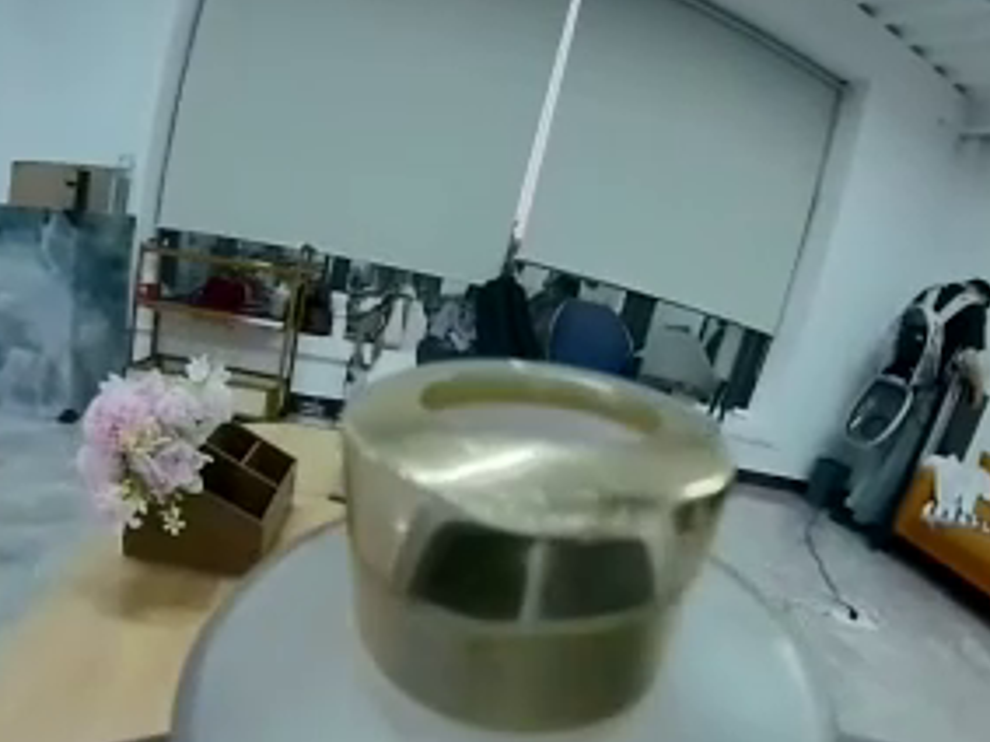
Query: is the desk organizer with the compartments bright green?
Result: No, the organizer with the compartments is brown.
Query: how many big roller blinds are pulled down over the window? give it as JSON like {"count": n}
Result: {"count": 2}
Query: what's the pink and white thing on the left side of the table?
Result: It's a bunch of flowers, probably artificial.
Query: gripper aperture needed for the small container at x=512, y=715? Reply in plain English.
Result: My estimate is 45 millimeters.
